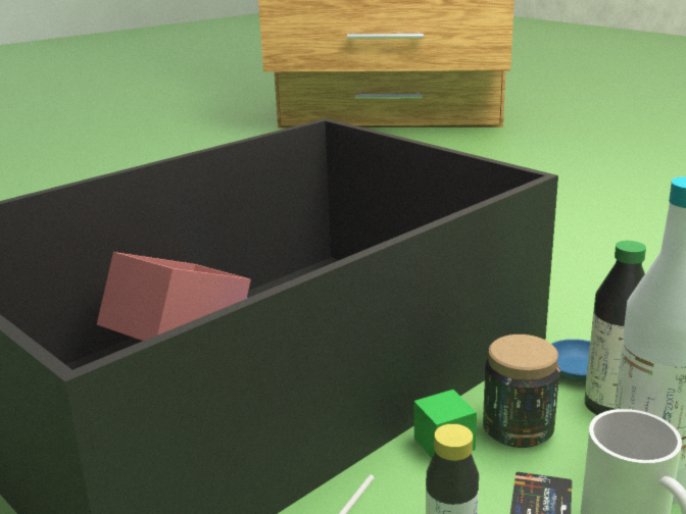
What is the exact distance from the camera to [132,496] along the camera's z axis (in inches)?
24.86

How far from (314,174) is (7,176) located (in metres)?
0.824

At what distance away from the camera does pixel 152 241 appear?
1.045 meters

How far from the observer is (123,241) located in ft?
3.332

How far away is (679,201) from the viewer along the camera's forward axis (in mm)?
650

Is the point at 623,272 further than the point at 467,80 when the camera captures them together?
No

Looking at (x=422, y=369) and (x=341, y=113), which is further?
(x=341, y=113)

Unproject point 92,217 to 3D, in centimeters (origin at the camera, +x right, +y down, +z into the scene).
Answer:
(-29.5, -4.6, 97.9)

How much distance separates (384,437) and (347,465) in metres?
0.053

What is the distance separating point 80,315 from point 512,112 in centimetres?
139.8

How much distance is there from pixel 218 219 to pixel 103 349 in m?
0.224

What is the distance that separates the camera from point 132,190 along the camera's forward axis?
3.296ft

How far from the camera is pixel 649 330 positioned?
0.680m

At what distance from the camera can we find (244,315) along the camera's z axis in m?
0.659

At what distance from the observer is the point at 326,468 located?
30.96 inches

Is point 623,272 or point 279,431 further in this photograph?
point 623,272

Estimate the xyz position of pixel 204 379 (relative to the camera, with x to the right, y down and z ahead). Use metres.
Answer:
(-0.109, 0.097, 0.649)
